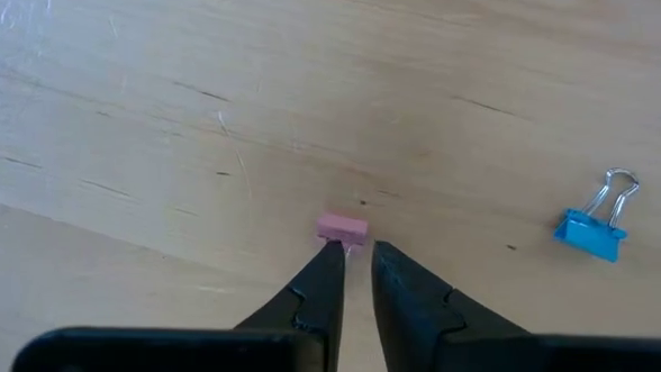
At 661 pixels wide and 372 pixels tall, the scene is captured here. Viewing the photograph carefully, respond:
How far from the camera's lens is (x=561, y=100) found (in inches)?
4.00

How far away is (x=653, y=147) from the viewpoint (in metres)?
0.10

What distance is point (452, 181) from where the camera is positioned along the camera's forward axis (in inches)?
4.35

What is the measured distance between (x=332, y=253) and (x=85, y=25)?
11.0cm

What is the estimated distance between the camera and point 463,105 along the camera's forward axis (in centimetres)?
10.6

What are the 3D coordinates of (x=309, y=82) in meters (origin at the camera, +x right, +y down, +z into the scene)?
(-0.006, -0.031, 0.111)

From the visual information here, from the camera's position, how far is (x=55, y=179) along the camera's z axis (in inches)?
5.20

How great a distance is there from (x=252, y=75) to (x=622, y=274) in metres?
0.13

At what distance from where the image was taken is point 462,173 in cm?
11.0

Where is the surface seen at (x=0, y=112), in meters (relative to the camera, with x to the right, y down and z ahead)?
(-0.120, -0.027, 0.130)

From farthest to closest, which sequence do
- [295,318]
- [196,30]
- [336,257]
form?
1. [196,30]
2. [336,257]
3. [295,318]

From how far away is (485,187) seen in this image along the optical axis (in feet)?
0.36

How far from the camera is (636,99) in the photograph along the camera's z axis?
9.9 centimetres

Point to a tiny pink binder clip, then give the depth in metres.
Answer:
(343,226), 0.117 metres

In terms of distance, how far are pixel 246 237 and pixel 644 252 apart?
0.12 metres

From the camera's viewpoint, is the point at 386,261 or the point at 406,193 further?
the point at 406,193

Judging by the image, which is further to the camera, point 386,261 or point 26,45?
point 26,45

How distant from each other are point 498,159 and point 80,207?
0.15 m
